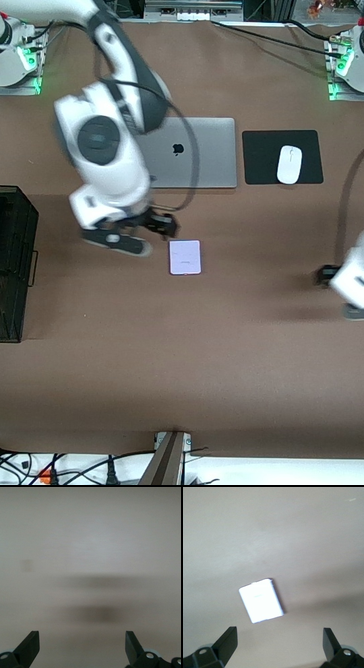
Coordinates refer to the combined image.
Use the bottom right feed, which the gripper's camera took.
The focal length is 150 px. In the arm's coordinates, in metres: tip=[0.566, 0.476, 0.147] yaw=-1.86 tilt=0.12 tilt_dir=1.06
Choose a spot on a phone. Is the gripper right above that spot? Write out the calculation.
Phone: at (261, 601)
Going straight down, the gripper lands at: (293, 598)
Offset right in the picture ≈ -0.073 m
Offset up in the picture ≈ -0.005 m
Picture right, in the arm's axes = (cos(yaw), sin(yaw)) = (cos(-1.86), sin(-1.86)) = (-0.285, -0.958)
Picture up, in the arm's axes = (-sin(yaw), cos(yaw)) = (0.958, -0.285)
Move = offset right × picture right + offset up × picture up = -0.073 × (-0.285, -0.958) + (-0.005) × (0.958, -0.285) = (0.016, 0.071) m
New position = tip + move = (0.566, 0.476) + (0.016, 0.071) = (0.582, 0.547) m
Distance to move = √(0.016² + 0.071²) = 0.073 m
Lined up (within 0.02 m)? 0.073 ≥ 0.02, so no
